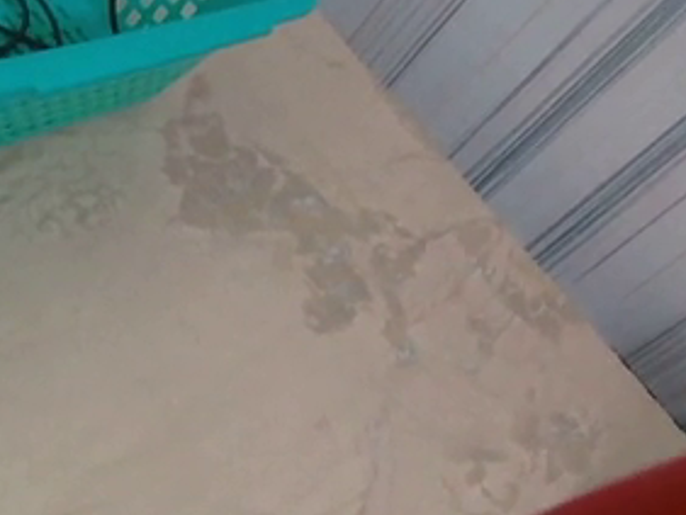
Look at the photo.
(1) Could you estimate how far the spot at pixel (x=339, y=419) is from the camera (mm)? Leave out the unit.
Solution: 469
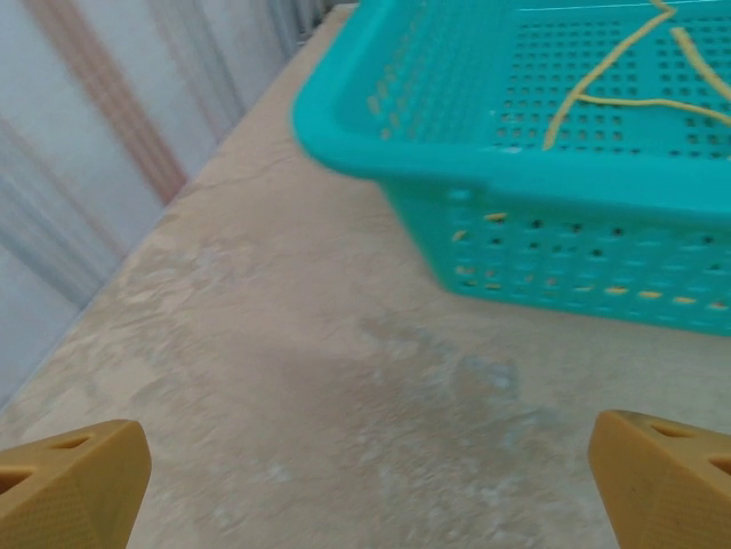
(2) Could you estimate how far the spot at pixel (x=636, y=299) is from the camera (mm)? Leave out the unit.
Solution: 157
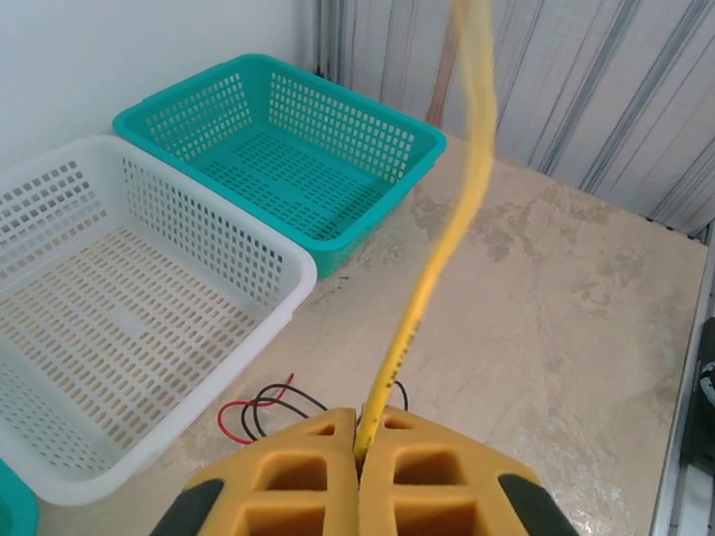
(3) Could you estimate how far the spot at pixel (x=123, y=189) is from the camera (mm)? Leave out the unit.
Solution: 530
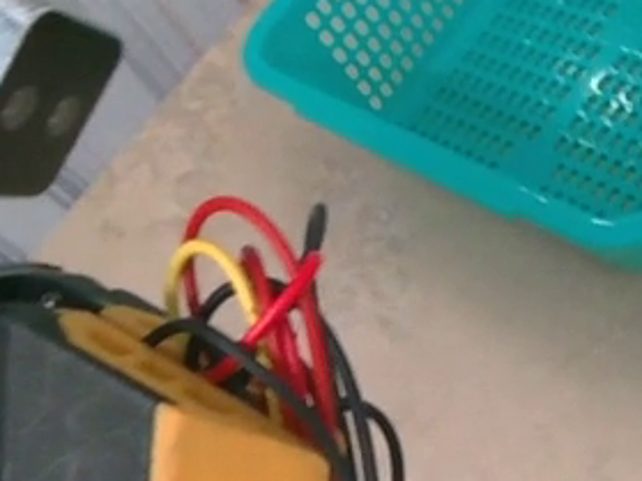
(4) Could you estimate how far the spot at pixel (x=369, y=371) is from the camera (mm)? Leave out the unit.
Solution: 494
